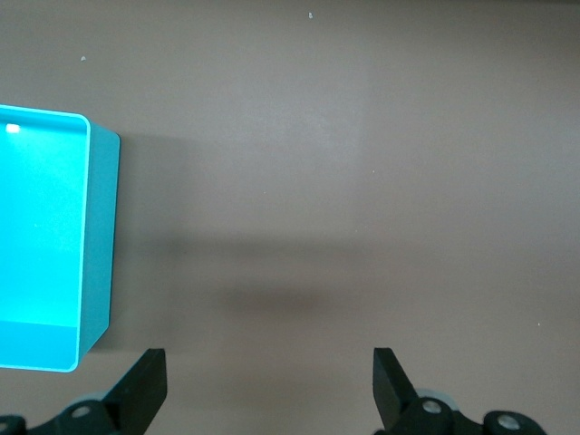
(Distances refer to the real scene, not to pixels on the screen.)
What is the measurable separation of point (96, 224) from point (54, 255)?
123mm

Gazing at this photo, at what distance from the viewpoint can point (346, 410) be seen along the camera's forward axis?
574 millimetres

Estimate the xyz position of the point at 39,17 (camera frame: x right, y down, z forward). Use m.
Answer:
(-0.335, -0.269, 0.461)

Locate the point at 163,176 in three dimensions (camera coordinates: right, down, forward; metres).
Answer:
(-0.185, -0.065, 0.502)

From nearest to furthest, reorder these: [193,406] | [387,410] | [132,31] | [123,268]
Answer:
1. [387,410]
2. [132,31]
3. [123,268]
4. [193,406]

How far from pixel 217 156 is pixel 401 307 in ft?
1.188

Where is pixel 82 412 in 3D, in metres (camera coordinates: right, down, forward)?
(-0.062, 0.056, 0.102)

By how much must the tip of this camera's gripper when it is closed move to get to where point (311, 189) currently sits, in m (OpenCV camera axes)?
(0.037, -0.108, 0.349)

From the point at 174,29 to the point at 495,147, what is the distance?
48.4cm

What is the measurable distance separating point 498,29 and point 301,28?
27.7 centimetres

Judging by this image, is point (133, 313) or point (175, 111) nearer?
point (175, 111)

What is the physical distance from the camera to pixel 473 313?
1.823 feet

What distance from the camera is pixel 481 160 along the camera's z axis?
517 mm

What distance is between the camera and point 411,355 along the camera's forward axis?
562 millimetres

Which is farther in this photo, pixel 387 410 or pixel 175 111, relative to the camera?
pixel 175 111

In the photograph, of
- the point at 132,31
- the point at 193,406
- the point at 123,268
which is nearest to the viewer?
the point at 132,31

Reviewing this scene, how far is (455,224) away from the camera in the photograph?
0.531 m

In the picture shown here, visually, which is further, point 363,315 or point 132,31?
point 363,315

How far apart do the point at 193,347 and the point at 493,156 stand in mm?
540

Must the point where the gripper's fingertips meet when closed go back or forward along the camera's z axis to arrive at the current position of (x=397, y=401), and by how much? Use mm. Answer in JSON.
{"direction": "back", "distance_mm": 50}

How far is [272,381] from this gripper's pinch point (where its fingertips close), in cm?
44.1

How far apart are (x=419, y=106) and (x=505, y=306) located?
13.57 inches

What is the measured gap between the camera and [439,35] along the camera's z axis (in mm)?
485

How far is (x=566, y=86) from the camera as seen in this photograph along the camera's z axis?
504 millimetres

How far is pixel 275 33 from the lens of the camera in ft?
1.562

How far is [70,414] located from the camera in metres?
0.102

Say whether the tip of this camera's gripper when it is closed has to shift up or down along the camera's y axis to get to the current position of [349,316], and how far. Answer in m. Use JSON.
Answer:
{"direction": "down", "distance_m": 0.086}
